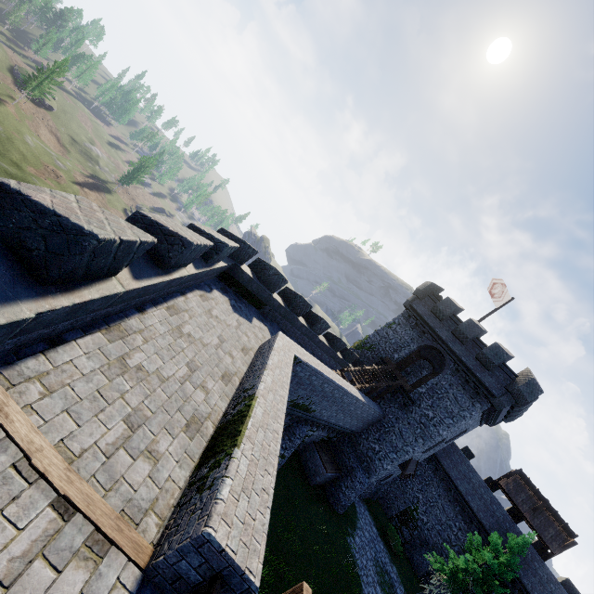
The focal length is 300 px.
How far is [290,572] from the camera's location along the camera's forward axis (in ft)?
46.1

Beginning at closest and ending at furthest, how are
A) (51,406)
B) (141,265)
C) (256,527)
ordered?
(51,406), (256,527), (141,265)

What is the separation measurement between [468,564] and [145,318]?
3013cm

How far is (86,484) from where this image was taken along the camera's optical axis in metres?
3.50

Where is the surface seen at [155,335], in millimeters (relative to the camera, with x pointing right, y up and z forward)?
(-3098, -843, 6500)

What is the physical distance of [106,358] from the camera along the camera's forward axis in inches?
195

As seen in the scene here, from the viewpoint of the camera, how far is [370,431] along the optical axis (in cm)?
2425

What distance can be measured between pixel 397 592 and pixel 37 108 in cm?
10749

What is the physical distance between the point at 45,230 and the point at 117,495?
3.32 metres

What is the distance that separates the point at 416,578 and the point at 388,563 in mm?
6894

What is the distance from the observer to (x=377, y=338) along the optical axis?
2762 cm

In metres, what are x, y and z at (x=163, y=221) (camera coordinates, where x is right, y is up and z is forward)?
(-2.87, 1.63, 6.40)

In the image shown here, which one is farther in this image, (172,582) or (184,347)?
(184,347)

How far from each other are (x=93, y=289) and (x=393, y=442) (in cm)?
2452

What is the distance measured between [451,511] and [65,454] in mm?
38368

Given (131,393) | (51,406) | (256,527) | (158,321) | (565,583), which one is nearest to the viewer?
(51,406)

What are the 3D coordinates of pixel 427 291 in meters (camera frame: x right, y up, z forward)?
(11.74, 0.46, 26.75)

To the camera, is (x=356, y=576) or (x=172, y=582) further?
(x=356, y=576)

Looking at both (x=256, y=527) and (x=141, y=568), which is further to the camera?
(x=256, y=527)

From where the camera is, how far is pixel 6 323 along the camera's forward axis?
9.29ft

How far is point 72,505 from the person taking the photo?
3.28 m

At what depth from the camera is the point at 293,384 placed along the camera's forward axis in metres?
13.3

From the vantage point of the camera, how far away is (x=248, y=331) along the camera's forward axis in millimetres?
11758
